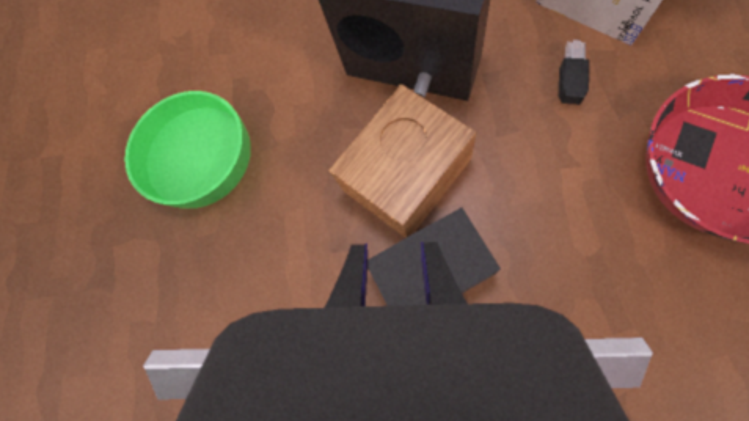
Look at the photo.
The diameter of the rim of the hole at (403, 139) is 3 cm.
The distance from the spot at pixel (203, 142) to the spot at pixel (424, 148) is 17 cm.
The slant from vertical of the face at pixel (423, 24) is 0°.
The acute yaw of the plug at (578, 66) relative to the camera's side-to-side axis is 80°.
